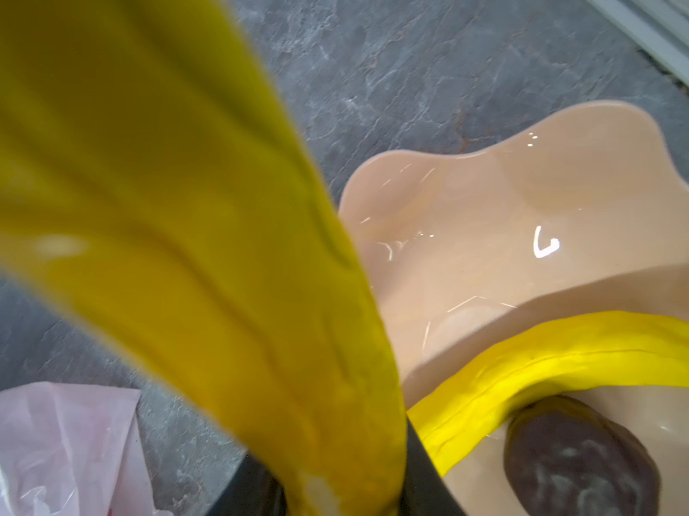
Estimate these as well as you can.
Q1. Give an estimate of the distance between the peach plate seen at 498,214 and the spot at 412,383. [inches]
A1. about 4.4 inches

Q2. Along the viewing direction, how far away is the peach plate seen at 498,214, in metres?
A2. about 0.159 metres

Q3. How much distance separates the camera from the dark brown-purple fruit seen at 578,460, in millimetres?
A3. about 134 millimetres

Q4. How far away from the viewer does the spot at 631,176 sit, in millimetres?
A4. about 125 millimetres

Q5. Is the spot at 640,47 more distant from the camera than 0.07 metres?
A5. yes

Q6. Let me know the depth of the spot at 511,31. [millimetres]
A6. about 182 millimetres

